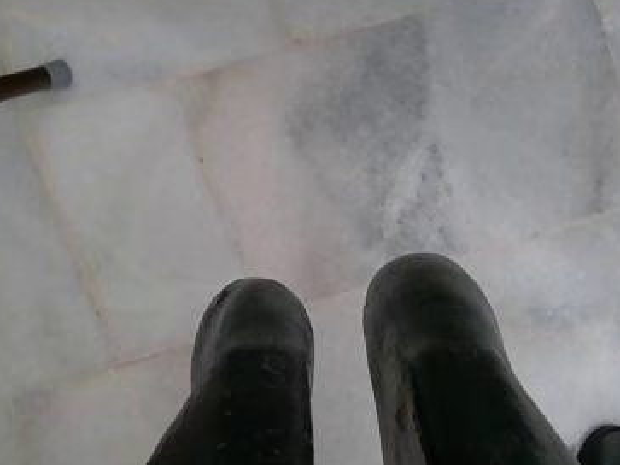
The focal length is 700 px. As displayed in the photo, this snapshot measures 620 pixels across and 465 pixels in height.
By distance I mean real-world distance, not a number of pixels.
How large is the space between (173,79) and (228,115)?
65mm

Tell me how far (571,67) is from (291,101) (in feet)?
0.949

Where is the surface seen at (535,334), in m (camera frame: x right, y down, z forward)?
(0.222, 0.101, 0.674)

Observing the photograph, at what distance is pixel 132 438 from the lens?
0.636 meters

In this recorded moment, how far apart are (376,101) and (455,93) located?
3.17 inches

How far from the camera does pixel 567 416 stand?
66.2 cm

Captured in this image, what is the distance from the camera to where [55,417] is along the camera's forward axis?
0.634m

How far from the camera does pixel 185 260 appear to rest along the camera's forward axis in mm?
663

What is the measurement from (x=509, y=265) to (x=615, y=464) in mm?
210

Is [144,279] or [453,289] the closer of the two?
[453,289]

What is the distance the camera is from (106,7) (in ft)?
2.286

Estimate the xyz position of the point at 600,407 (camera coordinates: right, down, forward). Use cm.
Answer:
(28.4, 17.2, 66.6)

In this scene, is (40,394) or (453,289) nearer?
(453,289)

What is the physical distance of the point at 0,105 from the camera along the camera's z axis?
2.213 ft

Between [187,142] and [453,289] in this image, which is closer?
[453,289]

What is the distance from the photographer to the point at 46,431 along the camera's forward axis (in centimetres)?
63.2

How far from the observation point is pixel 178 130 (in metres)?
0.682

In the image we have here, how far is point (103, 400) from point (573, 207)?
0.498 metres

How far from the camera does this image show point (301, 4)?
2.328ft

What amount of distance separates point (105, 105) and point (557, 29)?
1.525 ft

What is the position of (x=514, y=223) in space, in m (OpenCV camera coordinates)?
(0.204, -0.008, 0.690)
